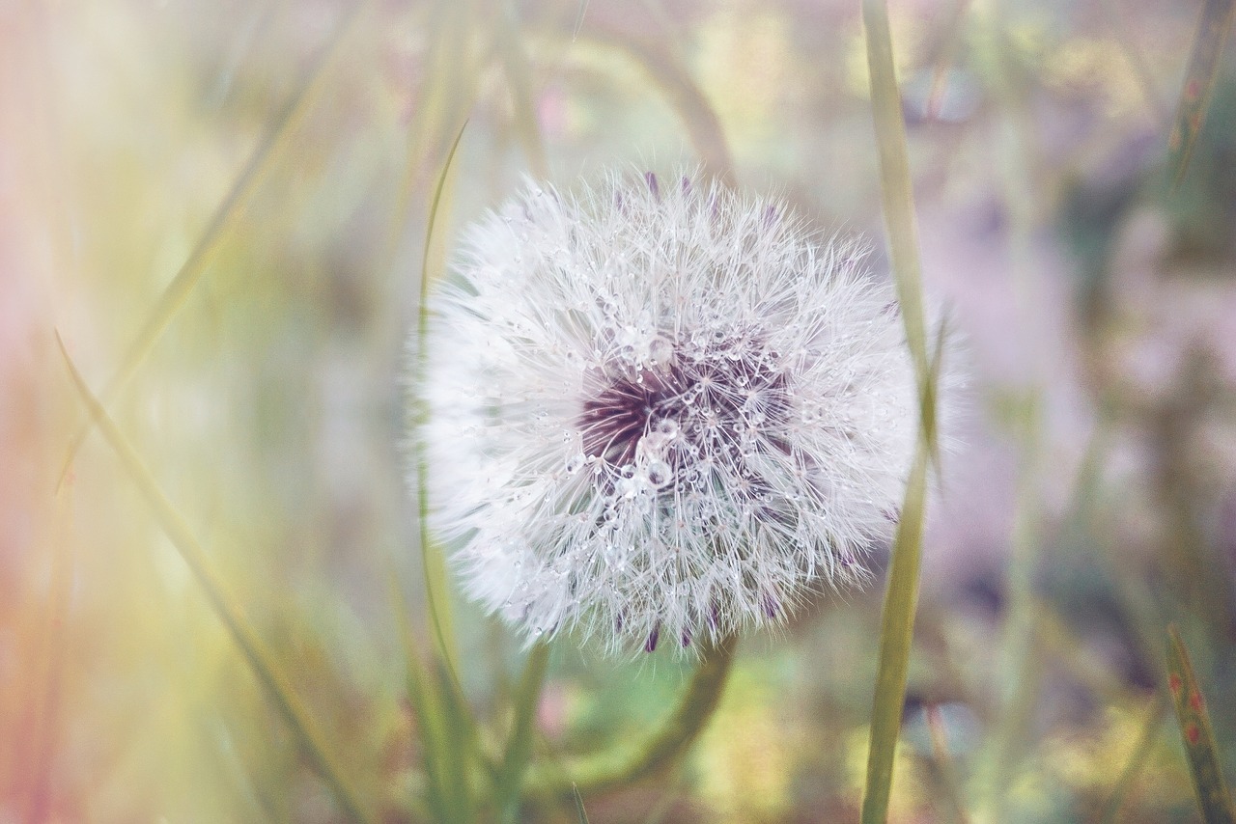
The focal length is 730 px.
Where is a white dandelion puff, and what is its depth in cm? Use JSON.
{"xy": [661, 411], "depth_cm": 6.1}
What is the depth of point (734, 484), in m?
0.06
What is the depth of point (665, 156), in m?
0.07
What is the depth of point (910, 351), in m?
0.06
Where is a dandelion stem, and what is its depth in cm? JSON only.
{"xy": [653, 746], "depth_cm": 6.9}
